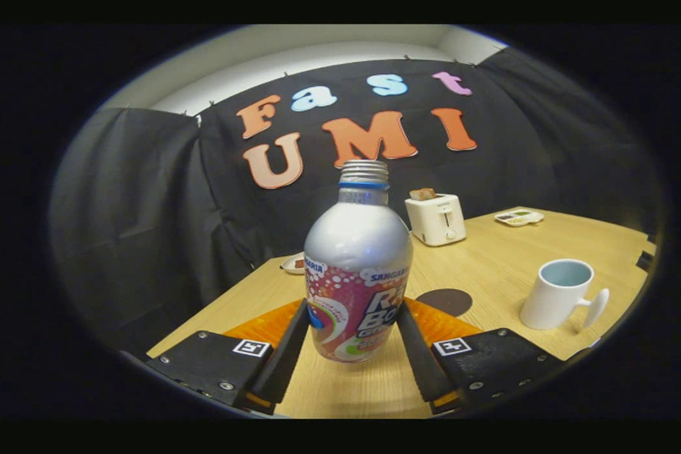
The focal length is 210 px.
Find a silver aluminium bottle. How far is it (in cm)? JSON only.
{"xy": [357, 245], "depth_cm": 10.1}
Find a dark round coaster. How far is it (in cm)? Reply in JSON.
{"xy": [448, 300], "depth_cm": 28.8}
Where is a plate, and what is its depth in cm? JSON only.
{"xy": [288, 264], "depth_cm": 68.7}
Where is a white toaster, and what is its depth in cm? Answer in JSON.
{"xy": [437, 219], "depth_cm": 54.2}
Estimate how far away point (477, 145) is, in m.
0.736
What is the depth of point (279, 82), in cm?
79.7
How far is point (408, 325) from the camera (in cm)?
11.0
